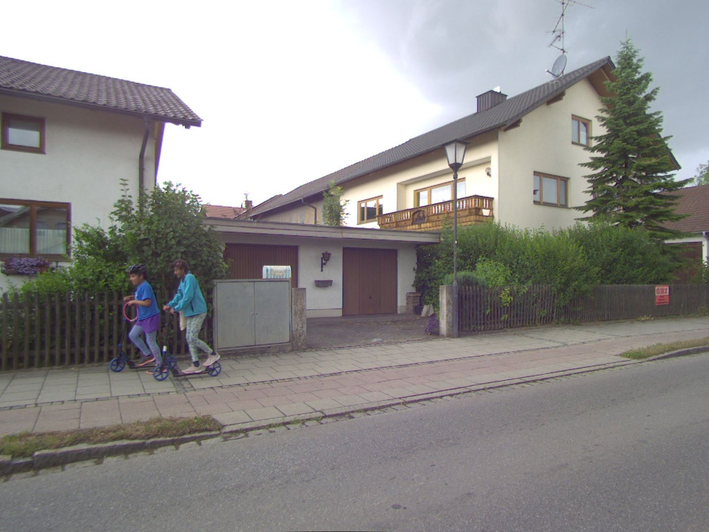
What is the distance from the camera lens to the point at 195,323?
580 cm

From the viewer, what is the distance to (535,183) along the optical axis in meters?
19.1

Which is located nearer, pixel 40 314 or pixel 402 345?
pixel 40 314

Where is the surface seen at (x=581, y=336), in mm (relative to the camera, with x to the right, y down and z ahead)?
(4944, 1483, 9707)

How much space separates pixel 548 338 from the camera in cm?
930

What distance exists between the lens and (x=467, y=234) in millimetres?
14334

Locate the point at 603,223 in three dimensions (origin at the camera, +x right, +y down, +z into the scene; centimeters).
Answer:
(867, -142, 1554)

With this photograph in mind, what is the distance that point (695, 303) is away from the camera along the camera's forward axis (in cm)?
1608

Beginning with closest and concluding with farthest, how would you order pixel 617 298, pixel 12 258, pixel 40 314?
pixel 40 314 → pixel 12 258 → pixel 617 298

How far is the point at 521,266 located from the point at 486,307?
285 cm

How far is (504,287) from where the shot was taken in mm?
10994

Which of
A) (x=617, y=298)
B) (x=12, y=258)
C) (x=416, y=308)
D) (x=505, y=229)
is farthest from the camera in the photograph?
(x=416, y=308)

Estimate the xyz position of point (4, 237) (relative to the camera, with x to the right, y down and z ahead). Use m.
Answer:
(-7.60, -0.60, 9.20)

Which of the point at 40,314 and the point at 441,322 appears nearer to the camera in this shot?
the point at 40,314

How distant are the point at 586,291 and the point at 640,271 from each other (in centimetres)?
375

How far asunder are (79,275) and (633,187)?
17692mm

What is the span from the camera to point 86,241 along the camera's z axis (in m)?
6.81

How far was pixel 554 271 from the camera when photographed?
38.3 feet

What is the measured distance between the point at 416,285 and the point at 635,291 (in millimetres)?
6887

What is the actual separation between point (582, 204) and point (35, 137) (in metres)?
17.7

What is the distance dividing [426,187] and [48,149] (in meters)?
16.0

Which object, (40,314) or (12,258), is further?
(12,258)

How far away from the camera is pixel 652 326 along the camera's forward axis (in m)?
11.6
